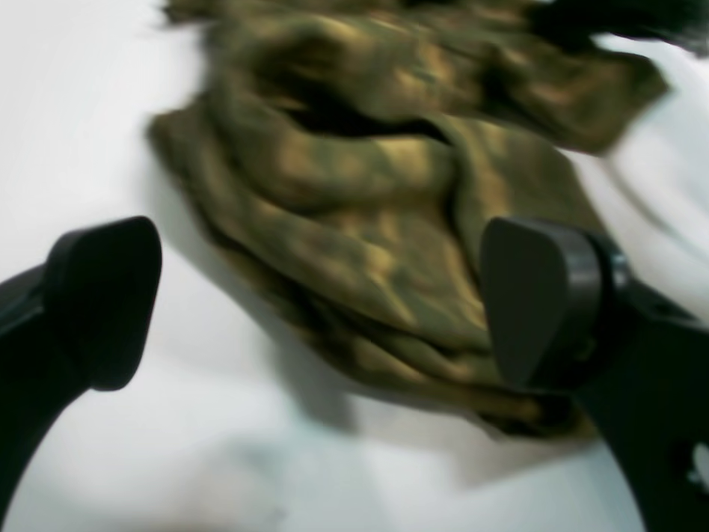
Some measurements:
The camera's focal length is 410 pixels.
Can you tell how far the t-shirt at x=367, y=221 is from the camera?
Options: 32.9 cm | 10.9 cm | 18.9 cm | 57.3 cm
18.9 cm

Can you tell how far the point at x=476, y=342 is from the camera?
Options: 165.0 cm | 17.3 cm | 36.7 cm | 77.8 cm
17.3 cm

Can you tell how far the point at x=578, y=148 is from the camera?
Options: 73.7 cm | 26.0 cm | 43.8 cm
26.0 cm

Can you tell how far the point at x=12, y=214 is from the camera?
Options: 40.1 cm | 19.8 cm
19.8 cm

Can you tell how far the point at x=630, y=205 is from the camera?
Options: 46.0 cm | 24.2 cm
24.2 cm

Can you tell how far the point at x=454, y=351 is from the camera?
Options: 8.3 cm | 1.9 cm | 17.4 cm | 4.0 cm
17.4 cm

